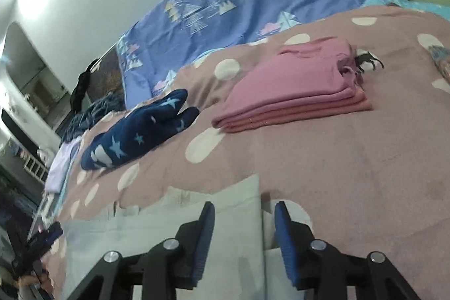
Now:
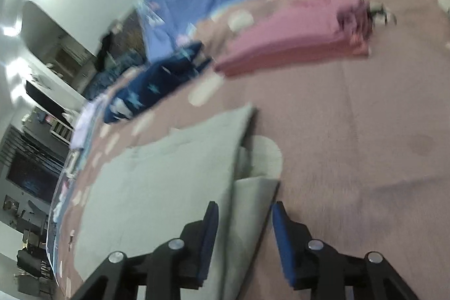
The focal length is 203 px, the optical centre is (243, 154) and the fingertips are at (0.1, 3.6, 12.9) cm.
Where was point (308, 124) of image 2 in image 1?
[332, 185]
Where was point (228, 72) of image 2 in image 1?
[228, 128]
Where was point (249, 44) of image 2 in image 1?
[247, 98]
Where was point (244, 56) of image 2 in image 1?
[247, 111]
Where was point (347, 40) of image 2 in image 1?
[351, 94]
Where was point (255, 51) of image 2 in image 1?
[259, 106]
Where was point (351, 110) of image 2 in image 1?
[371, 168]
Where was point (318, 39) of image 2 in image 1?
[325, 94]
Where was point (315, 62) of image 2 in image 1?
[319, 118]
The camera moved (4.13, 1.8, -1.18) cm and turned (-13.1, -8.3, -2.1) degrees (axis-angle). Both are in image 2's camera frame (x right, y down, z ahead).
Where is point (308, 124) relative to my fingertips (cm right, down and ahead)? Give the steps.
In image 1: (332, 185)
Lens distortion: small
Corrected for the turn = (332, 185) rotated by (13.1, 8.3, 2.1) degrees = (368, 143)
Shift in x = 368 - 308 = 60 px
Pixels from centre = 368 - 243 = 125 px
Depth = (focal length * move right - pixels from centre * move ahead) / shift = (203 * 4.13 - 125 * (-1.18)) / 60 = (838.39 - (-147.5)) / 60 = 985.89 / 60 = 16.4 cm
Right of the camera ~ 5.5 cm
Down from the camera ~ -2.5 cm
From the fingertips = (right, down, depth) - fingertips = (5.5, -2.5, 16.4) - (0.1, 3.6, 12.9) = (5.4, -6.1, 3.5) cm
Is that point where the fingertips would close? no
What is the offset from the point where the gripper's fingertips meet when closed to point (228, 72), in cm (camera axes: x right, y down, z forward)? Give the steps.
In image 1: (228, 128)
Lens distortion: small
Corrected for the turn = (228, 128) rotated by (13.1, 8.3, 2.1) degrees = (259, 78)
Shift in x = 259 - 228 = 31 px
Pixels from centre = 259 - 243 = 16 px
Depth = (focal length * move right - pixels from centre * move ahead) / shift = (203 * 4.13 - 16 * (-1.18)) / 31 = (838.39 - (-18.88)) / 31 = 857.27 / 31 = 27.7 cm
Right of the camera ~ -2.2 cm
Down from the camera ~ -11.9 cm
From the fingertips = (right, down, depth) - fingertips = (-2.2, -11.9, 27.7) - (0.1, 3.6, 12.9) = (-2.3, -15.5, 14.8) cm
Is that point where the fingertips would close? no
